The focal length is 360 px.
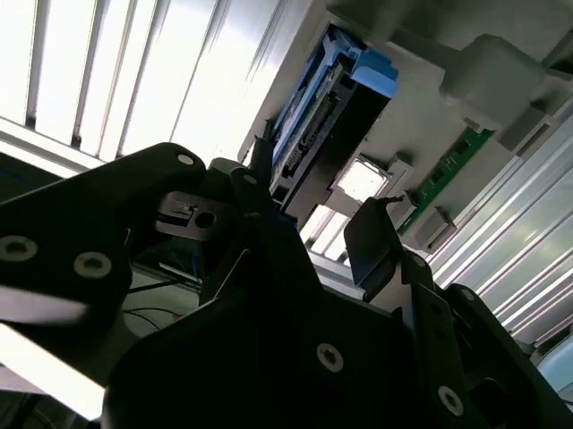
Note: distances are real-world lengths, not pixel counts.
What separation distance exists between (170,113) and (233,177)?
0.215m

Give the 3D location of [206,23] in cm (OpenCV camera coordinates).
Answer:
(-5.8, -13.9, 25.9)

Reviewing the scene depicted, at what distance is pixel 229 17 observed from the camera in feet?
0.840

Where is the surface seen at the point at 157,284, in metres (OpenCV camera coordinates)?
(-0.455, 0.256, 1.252)

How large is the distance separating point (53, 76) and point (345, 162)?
26.9cm

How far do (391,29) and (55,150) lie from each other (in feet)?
0.995

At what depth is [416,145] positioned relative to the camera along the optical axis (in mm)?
295

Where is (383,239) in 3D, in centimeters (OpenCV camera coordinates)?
(3.6, 1.0, 12.8)

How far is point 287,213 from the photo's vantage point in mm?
163

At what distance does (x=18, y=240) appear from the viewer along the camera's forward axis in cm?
6.2

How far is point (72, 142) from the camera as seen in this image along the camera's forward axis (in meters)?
0.317

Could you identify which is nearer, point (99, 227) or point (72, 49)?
point (99, 227)

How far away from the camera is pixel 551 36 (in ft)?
0.818

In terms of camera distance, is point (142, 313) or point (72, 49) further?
point (142, 313)

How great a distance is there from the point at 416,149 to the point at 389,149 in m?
0.023

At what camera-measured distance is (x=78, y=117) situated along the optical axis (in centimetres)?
30.3

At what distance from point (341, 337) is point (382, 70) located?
93 millimetres

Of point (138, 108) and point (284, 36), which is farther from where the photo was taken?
point (138, 108)

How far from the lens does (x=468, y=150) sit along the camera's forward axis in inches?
10.77

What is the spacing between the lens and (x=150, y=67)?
0.911ft

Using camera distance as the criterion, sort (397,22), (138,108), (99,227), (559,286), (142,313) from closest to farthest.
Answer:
1. (99,227)
2. (397,22)
3. (138,108)
4. (559,286)
5. (142,313)

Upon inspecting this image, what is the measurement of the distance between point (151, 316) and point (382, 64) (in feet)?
5.118

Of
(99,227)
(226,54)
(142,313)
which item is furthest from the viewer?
(142,313)
